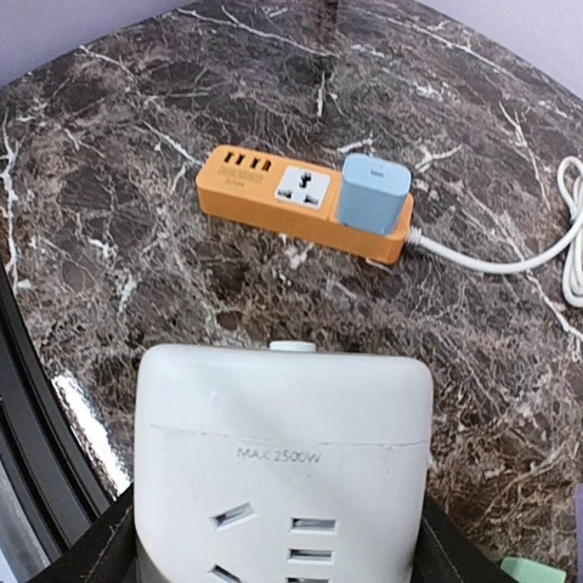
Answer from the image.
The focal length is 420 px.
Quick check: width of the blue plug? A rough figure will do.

0.04 m

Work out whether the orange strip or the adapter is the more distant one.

The orange strip

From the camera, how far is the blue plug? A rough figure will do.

0.24 m

